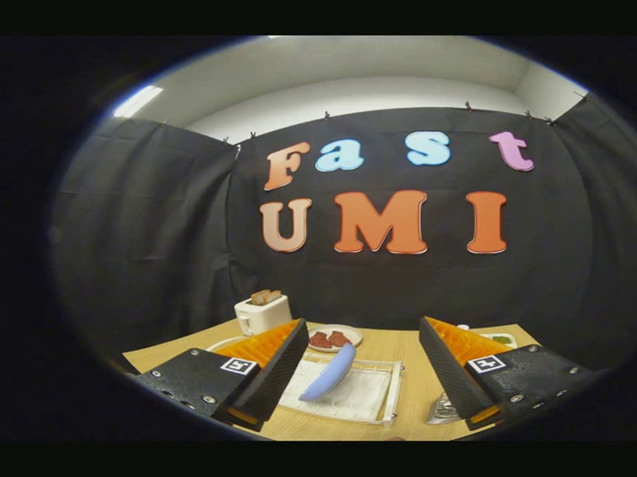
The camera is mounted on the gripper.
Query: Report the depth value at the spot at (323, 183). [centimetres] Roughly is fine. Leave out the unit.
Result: 84
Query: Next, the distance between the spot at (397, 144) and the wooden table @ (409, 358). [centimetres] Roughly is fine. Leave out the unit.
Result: 85
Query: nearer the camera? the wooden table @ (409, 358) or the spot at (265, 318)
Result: wooden table @ (409, 358)
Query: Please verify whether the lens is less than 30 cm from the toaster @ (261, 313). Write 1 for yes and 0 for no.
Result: 0
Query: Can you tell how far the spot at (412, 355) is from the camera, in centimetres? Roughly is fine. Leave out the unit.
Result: 52
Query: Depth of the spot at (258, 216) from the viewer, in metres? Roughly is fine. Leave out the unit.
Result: 0.99
